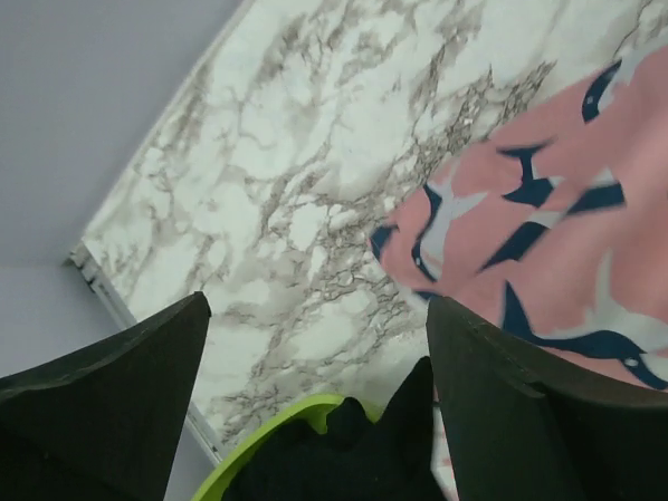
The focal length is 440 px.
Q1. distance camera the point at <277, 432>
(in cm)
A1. 41.7

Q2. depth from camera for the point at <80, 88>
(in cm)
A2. 48.1

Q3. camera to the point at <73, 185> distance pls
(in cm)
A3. 57.0

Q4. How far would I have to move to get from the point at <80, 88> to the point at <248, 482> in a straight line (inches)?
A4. 17.8

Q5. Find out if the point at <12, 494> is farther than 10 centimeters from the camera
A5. No

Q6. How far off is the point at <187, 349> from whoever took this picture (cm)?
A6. 12.8

